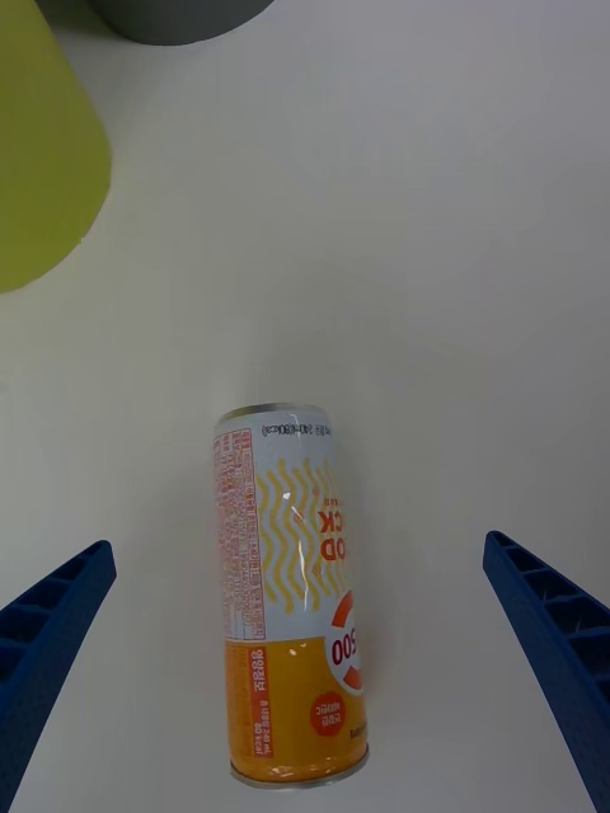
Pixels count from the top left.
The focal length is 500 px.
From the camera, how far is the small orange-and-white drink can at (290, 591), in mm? About 180 mm.
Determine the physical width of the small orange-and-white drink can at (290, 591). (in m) About 0.049 m.
